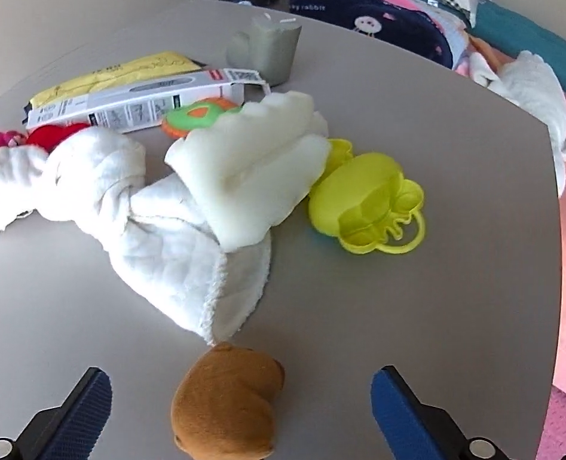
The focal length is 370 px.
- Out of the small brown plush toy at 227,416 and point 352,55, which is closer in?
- the small brown plush toy at 227,416
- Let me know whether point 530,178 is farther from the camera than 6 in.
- yes
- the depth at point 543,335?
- 6.6 in
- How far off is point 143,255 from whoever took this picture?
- 5.9 in
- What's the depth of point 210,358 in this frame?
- 4.7 in
